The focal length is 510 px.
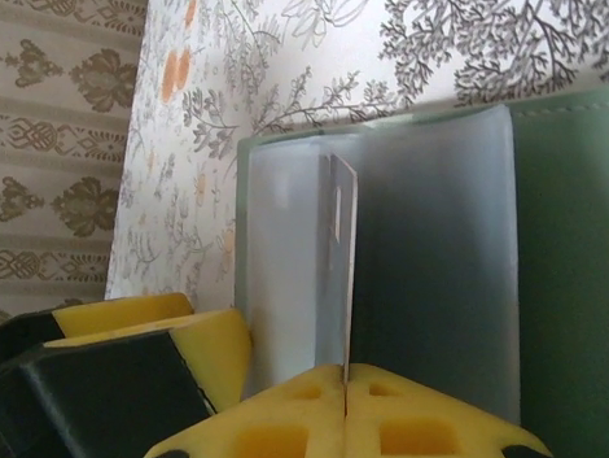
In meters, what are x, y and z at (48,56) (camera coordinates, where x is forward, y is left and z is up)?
(0.526, 0.264, 0.178)

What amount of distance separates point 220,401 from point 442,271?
87 millimetres

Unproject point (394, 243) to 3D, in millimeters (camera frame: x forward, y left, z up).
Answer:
(109, -20, -3)

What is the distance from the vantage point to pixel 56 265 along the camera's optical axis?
58.5 cm

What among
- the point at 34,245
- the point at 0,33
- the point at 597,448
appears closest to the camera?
the point at 597,448

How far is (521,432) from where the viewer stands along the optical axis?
0.07m

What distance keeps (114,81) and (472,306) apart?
0.55 m

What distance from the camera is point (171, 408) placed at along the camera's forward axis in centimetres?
14.6

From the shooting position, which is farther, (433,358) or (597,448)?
(433,358)

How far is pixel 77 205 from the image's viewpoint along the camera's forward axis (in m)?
0.58

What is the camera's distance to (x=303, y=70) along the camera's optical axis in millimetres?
181

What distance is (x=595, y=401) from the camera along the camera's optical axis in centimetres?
7.8

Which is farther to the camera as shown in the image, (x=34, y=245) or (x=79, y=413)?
(x=34, y=245)

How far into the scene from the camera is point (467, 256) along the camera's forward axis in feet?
0.30

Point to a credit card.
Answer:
[344,249]

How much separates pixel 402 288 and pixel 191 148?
0.22 m

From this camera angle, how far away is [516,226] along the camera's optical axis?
9.1cm

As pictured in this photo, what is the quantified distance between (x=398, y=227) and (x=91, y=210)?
0.54 m
